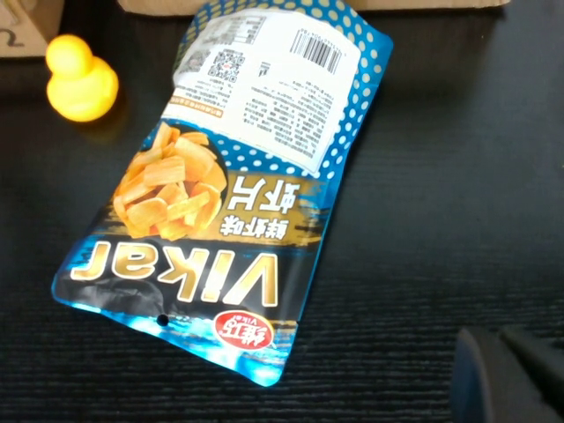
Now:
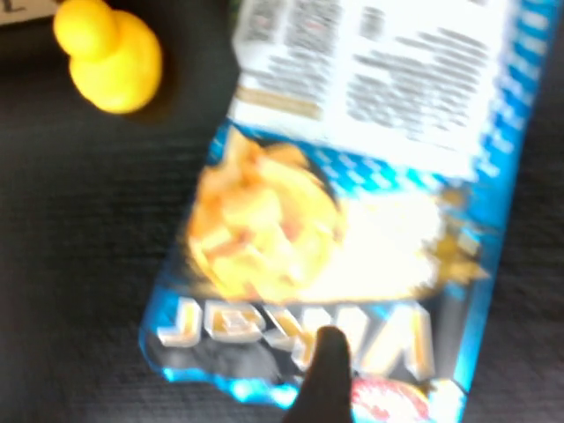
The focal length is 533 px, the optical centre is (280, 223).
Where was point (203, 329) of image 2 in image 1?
[109, 264]
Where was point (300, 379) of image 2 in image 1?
[180, 311]
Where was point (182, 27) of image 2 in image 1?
[138, 76]
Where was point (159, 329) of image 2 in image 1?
[72, 267]
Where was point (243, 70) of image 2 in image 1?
[178, 87]
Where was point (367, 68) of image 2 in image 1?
[259, 95]
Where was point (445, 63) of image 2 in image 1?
[308, 102]
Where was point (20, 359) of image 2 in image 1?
out of view
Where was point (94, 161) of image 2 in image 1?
[48, 153]
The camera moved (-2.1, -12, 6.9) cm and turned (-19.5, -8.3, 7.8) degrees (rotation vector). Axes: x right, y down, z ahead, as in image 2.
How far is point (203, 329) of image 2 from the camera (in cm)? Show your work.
Match in image 1: (109, 264)
Lens distortion: small
With the camera's turn undone = (109, 264) rotated by (19.5, 8.3, -7.8) degrees = (183, 99)
Parallax in y = 99 − 329 = -230 px
Pixels from centre = 99 − 223 = -124 px
Depth = (focal length × move down − pixels from centre × move ahead) ÷ parallax = (533 × (-12) − (-124) × 6.9) ÷ (-230) = (-6396 − (-855.6)) ÷ (-230) = -5540.4 ÷ (-230) = 24.1 cm
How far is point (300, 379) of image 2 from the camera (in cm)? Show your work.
Match in image 1: (180, 311)
Lens distortion: small
With the camera's turn undone = (180, 311) rotated by (19.5, 8.3, -7.8) degrees = (259, 135)
Parallax in y = 135 − 379 = -244 px
Pixels from centre = 135 − 223 = -88 px
Depth = (focal length × move down − pixels from centre × move ahead) ÷ parallax = (533 × (-12) − (-88) × 6.9) ÷ (-244) = (-6396 − (-607.2)) ÷ (-244) = -5788.8 ÷ (-244) = 23.7 cm
